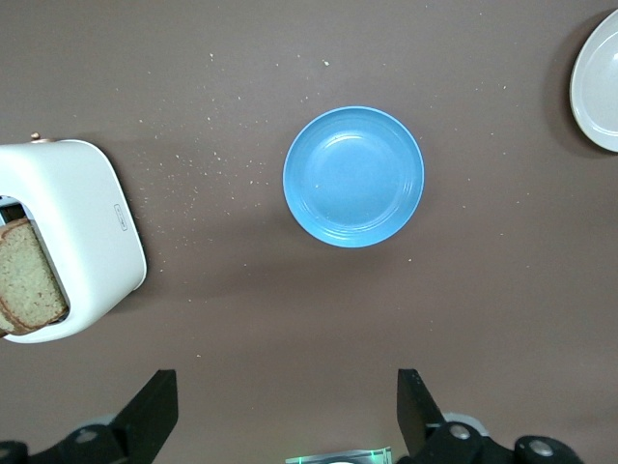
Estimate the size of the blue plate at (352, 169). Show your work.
Physical span: about 19.6 cm
Edges: (353, 106), (353, 246)
Span in the image = 246 - 106 = 140 px
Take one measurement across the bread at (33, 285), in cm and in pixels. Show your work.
Physical span: about 10.7 cm
Edges: (33, 229), (33, 331)
Span in the image = 331 - 229 = 102 px
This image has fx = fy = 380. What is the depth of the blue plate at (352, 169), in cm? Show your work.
Depth = focal length * physical span / span in the image = 380 * 19.6 / 140 = 53.2 cm
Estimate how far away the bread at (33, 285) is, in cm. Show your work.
Depth = focal length * physical span / span in the image = 380 * 10.7 / 102 = 39.9 cm
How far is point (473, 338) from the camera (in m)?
0.625
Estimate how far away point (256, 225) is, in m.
0.563
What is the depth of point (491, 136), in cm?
53.7
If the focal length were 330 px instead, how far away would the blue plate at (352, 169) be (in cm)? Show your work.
Depth = focal length * physical span / span in the image = 330 * 19.6 / 140 = 46.2 cm
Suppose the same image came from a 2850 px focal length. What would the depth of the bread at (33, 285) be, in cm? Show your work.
Depth = focal length * physical span / span in the image = 2850 * 10.7 / 102 = 299.0 cm
